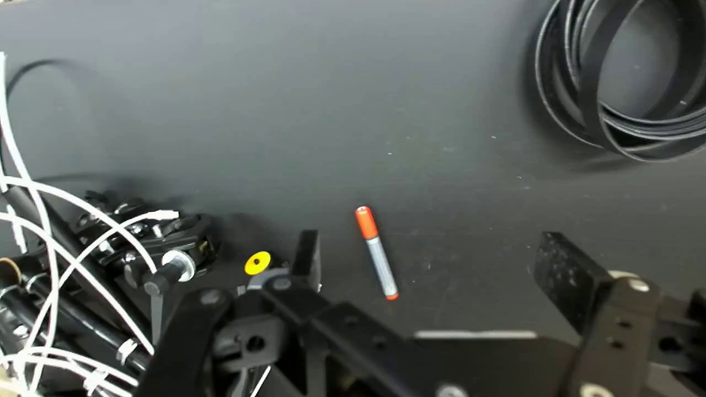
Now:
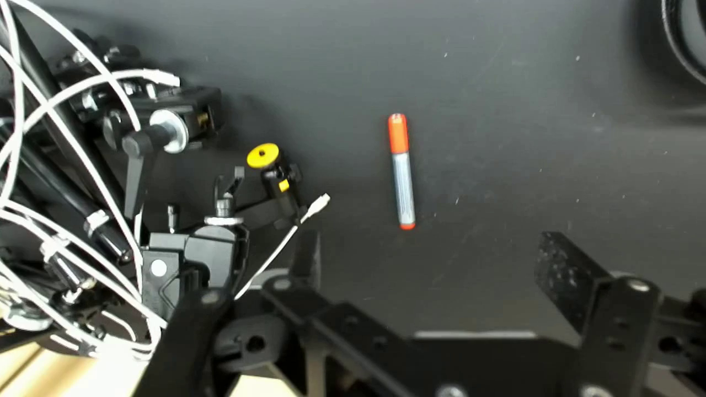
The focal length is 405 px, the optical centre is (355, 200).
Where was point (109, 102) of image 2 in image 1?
[123, 244]
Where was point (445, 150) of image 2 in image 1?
[408, 226]
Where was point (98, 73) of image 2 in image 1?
[111, 227]
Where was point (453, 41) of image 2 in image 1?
[393, 143]
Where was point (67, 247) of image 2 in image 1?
[106, 379]
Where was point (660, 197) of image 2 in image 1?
[595, 230]
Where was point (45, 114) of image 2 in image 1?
[74, 270]
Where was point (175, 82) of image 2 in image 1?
[175, 215]
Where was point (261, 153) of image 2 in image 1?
[256, 261]
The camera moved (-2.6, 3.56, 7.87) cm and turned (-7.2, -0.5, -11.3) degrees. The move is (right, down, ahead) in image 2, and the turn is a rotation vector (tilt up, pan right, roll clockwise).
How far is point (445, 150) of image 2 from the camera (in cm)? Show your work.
In image 1: (408, 226)
Lens distortion: small
With the camera's turn undone = (408, 226) rotated by (7.2, 0.5, 11.3) degrees = (410, 186)
Shift in y = 186 − 150 = 36 px
Pixels from centre = 186 − 200 = -14 px
Depth = (focal length × move down − pixels from centre × move ahead) / shift = (405 × 3.56 − (-14) × 7.87) / 36 = (1441.8 − (-110.18)) / 36 = 1551.98 / 36 = 43.1 cm
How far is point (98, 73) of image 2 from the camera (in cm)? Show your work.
In image 1: (111, 227)
Lens distortion: small
With the camera's turn undone = (111, 227) rotated by (7.2, 0.5, 11.3) degrees = (119, 128)
Shift in y = 128 − 73 = 55 px
Pixels from centre = 128 − 200 = -72 px
Depth = (focal length × move down − pixels from centre × move ahead) / shift = (405 × 3.56 − (-72) × 7.87) / 55 = (1441.8 − (-566.64)) / 55 = 2008.44 / 55 = 36.5 cm
